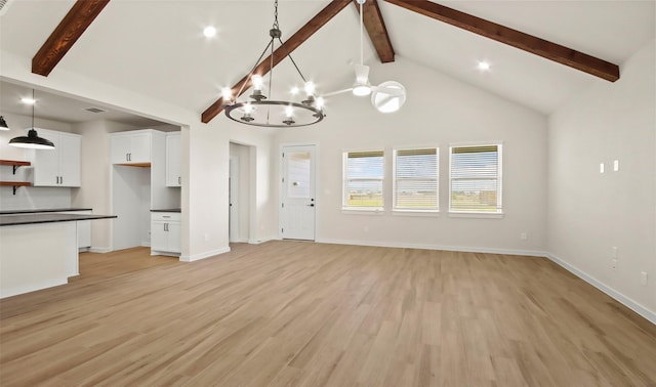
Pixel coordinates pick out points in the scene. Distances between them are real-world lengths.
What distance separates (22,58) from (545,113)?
7641 millimetres

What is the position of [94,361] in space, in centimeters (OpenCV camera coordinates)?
(-164, 119, 221)

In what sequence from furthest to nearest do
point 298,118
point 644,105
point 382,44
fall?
point 298,118 → point 382,44 → point 644,105

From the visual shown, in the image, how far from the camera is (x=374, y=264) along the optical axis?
5.27 m

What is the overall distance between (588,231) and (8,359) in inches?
245

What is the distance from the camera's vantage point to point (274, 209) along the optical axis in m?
7.97

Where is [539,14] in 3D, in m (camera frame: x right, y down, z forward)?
(2.33, -1.96, 3.46)

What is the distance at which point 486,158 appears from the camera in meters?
6.33

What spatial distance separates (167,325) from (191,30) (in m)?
3.49

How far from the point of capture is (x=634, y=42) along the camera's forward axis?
3.12 m

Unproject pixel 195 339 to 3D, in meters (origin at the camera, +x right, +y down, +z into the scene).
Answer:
(-1.08, 1.19, 2.56)

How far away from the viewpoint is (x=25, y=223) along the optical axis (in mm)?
3477

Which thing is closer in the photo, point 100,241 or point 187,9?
point 187,9

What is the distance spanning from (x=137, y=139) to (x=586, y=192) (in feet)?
25.4

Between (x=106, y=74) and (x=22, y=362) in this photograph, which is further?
(x=106, y=74)

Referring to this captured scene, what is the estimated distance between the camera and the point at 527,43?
3.90 metres

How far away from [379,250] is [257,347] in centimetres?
442

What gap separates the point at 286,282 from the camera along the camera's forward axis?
4203 mm

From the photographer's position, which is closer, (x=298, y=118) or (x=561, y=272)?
(x=561, y=272)

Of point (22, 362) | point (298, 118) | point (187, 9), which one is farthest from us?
point (298, 118)

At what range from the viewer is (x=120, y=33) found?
141 inches

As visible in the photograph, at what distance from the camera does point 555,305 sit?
132 inches

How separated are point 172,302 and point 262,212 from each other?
4.22 meters
